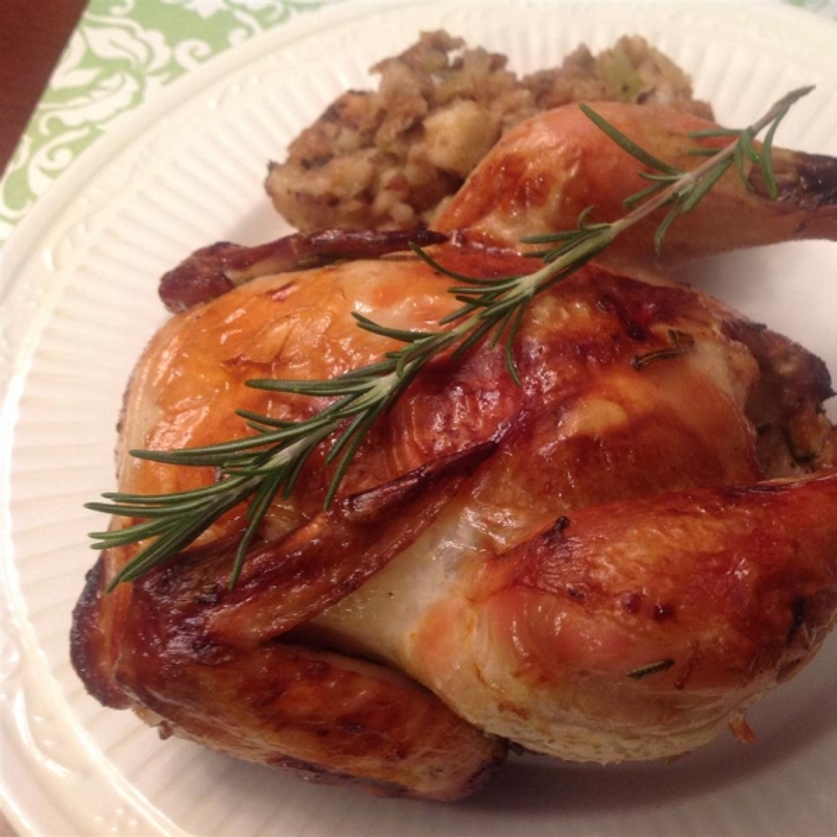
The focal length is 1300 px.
### What depth does the camera see the stuffing mound located at 445,129 at (centimeters)?
30.1

